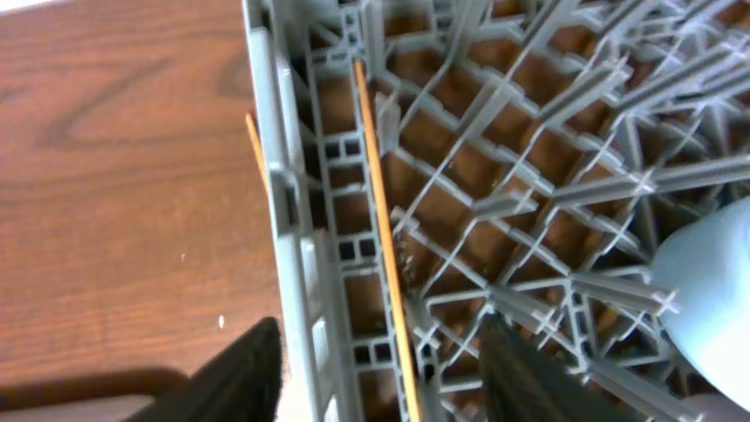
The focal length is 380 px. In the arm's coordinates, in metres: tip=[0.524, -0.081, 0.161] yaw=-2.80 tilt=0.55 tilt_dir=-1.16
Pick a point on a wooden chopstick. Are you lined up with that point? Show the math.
Wooden chopstick: pixel (373, 156)
Where the gripper would land: (381, 291)
Gap right in the image ≈ -0.006 m
Gap up in the image ≈ 0.083 m
Image right, in the arm's axes = (cos(yaw), sin(yaw)) = (cos(-2.80), sin(-2.80)) = (-0.942, -0.335)
Image up, in the arm's axes = (-sin(yaw), cos(yaw)) = (0.335, -0.942)
Move = gap right · image right + gap up · image up = -0.006 · (-0.942, -0.335) + 0.083 · (0.335, -0.942) = (0.033, -0.076) m
Goal = tip + move = (0.524, -0.081) + (0.033, -0.076) = (0.557, -0.157) m
Distance to move = √(0.033² + (-0.076)²) = 0.083 m
Lined up (within 0.02 m)? 0.083 ≥ 0.02, so no
